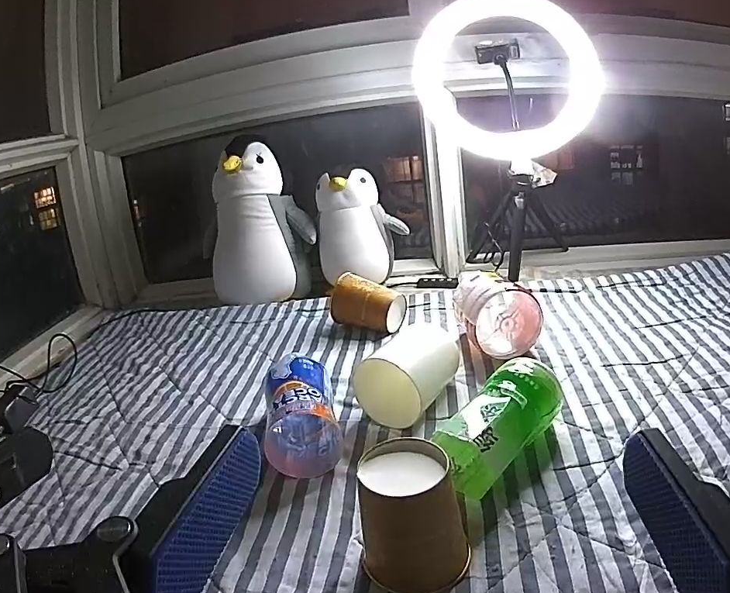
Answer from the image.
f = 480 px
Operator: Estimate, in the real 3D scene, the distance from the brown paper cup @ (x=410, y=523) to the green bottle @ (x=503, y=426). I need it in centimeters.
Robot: 12.5 centimeters
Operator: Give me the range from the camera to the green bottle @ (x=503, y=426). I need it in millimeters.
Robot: 337 millimeters
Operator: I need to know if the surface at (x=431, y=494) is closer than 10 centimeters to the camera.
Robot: no
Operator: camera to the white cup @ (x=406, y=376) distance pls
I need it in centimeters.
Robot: 41.7 centimeters
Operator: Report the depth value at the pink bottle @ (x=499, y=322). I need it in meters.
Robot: 0.510 meters
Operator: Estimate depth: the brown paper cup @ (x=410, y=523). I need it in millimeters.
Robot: 245 millimeters
